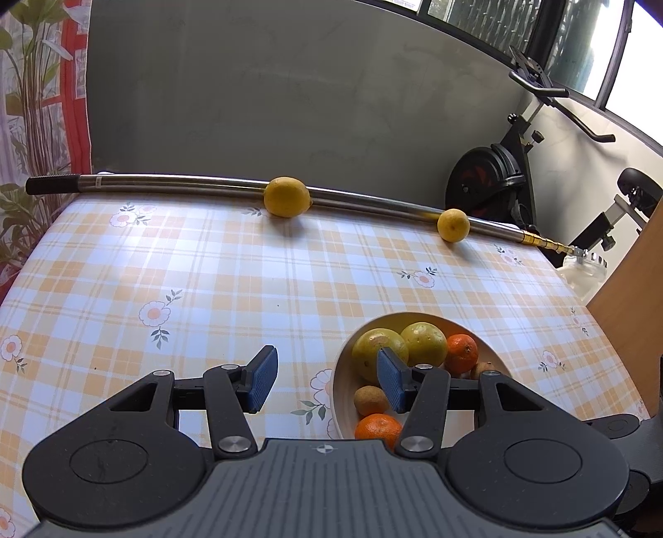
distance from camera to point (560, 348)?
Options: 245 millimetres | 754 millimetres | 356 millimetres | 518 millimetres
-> 356 millimetres
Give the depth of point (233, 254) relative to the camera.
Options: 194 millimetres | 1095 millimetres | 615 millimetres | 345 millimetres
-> 345 millimetres
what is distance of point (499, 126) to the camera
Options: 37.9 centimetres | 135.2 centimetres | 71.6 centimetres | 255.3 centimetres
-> 135.2 centimetres
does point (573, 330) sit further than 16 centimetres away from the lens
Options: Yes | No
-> Yes
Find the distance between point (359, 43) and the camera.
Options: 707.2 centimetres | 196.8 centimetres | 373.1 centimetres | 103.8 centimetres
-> 103.8 centimetres
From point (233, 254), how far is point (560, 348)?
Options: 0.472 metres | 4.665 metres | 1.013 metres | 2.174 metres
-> 0.472 metres
